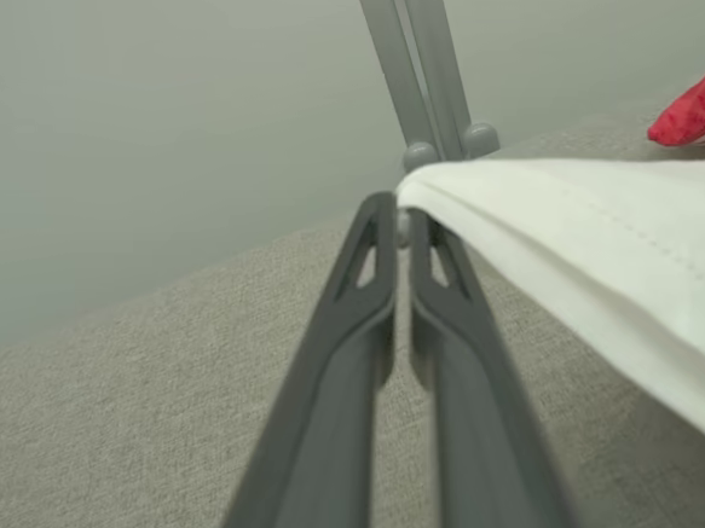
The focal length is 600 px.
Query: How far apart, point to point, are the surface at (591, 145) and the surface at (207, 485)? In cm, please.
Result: It comes to 25.8 cm.
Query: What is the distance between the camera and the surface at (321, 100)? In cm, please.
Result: Roughly 59.3 cm from the viewpoint.
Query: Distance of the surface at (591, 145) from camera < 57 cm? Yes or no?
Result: Yes.
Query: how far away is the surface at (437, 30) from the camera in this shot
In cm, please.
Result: Roughly 56.5 cm.
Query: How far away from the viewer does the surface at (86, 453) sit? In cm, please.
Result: The surface at (86, 453) sits about 25.6 cm away.
